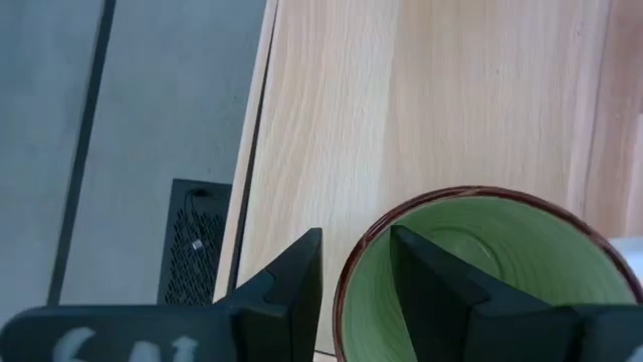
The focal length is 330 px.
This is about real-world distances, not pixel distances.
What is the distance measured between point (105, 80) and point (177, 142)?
57.8 cm

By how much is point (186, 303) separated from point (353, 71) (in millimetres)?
666

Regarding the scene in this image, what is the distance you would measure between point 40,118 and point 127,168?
0.684 meters

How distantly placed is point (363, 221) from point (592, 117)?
26.9cm

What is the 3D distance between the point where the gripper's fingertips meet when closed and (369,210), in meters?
0.099

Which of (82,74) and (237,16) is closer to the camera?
(237,16)

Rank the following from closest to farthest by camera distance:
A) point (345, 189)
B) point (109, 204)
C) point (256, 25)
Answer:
point (345, 189) → point (256, 25) → point (109, 204)

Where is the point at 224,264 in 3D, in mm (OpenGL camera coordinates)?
(-119, -96, -386)

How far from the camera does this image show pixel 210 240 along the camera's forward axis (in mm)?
703

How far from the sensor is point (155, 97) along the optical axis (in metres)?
1.541

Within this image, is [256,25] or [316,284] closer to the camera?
[316,284]

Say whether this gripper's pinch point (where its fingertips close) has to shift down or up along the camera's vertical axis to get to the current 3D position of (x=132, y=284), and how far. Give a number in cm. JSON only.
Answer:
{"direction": "down", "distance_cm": 43.7}

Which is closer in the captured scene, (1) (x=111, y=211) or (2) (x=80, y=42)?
(1) (x=111, y=211)

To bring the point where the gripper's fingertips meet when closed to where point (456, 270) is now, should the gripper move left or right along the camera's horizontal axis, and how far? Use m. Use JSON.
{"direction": "right", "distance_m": 0.019}

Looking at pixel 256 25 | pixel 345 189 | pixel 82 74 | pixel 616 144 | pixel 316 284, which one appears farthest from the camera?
pixel 82 74

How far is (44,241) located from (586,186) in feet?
7.095

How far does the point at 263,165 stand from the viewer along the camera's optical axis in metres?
0.229

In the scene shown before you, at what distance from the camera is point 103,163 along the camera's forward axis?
1.583 meters

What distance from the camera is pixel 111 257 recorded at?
1.516 m

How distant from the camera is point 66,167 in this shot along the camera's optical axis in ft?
5.412

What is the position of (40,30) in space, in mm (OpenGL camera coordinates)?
(-1596, 861, -1812)

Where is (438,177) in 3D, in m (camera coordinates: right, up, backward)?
(0.070, 0.004, -0.201)

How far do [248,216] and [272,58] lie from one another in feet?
0.376

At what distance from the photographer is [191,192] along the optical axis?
730mm

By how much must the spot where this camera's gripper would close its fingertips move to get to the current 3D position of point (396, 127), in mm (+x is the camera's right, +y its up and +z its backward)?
(36, 55, -99)

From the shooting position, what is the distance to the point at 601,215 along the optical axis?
29.9 centimetres

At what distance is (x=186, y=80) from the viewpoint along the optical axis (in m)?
1.503
